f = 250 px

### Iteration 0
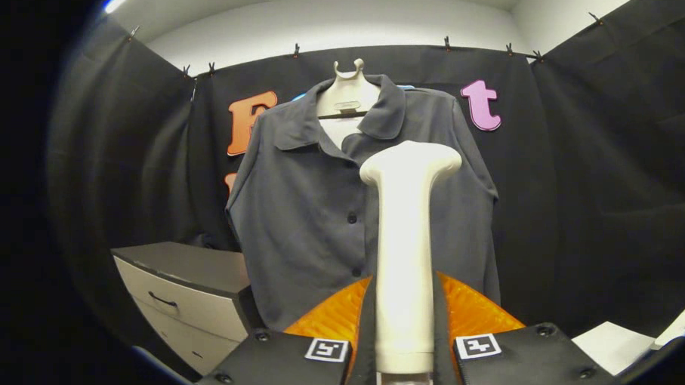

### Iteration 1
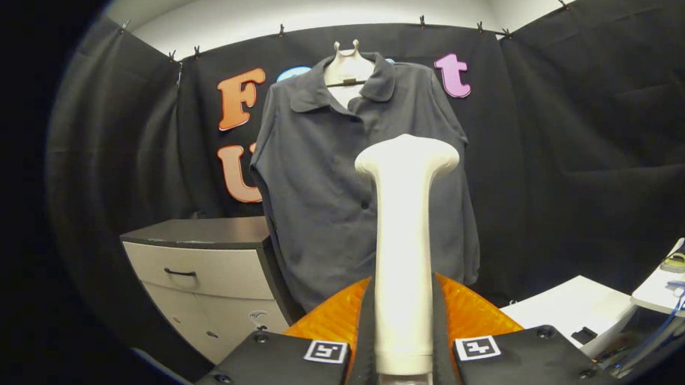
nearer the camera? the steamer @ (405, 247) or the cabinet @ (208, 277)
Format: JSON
{"estimate": "steamer"}
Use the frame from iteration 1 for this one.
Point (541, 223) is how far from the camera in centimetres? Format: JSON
{"estimate_cm": 94.9}
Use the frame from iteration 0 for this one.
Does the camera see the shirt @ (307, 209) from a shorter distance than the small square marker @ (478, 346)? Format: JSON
{"estimate": false}
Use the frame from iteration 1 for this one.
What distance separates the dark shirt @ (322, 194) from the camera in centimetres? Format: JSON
{"estimate_cm": 49.0}
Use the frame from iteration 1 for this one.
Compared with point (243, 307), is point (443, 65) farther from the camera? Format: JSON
{"estimate": true}
